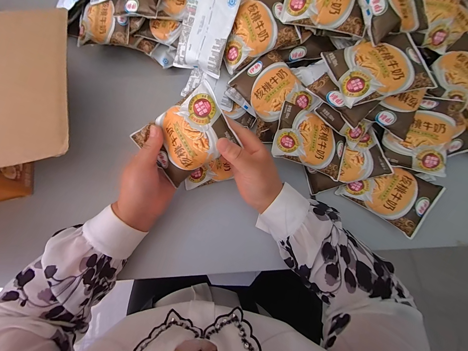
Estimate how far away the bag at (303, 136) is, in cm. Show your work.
Opposite edges: (277, 128), (343, 153)
Actual size ≈ 12.0 cm
Size in pixels = √((343 - 277)² + (153 - 128)²) = 71 px
Focal length ≈ 210 px
Distance from the camera = focal length · actual size / size in pixels = 210 · 12.0 / 71 = 35.5 cm
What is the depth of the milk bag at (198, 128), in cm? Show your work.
Opposite edges: (157, 163), (226, 119)
Actual size ≈ 11.1 cm
Size in pixels = √((226 - 157)² + (163 - 119)²) = 82 px
Distance from the camera = focal length · actual size / size in pixels = 210 · 11.1 / 82 = 28.4 cm
